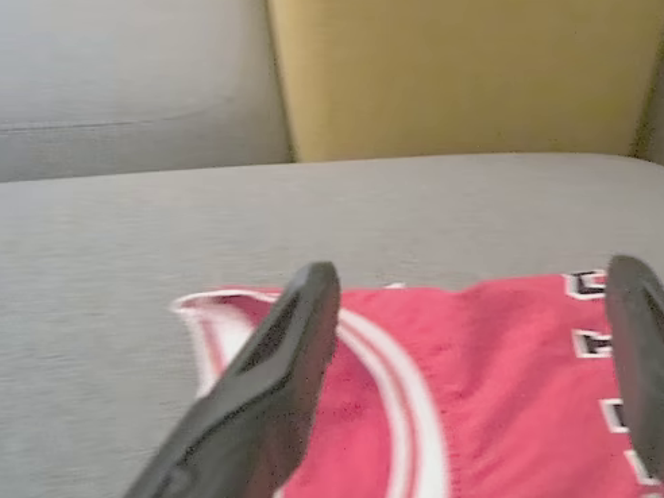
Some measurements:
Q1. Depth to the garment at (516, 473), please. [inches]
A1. 8.1 inches.

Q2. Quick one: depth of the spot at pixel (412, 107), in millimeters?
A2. 519 millimeters.

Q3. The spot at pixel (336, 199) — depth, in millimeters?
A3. 400 millimeters.

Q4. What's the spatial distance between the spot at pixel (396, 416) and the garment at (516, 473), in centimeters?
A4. 4.4 centimeters.

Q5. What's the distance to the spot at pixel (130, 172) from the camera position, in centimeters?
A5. 57.2 centimeters.

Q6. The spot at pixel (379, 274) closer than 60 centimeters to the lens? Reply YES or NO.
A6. YES.

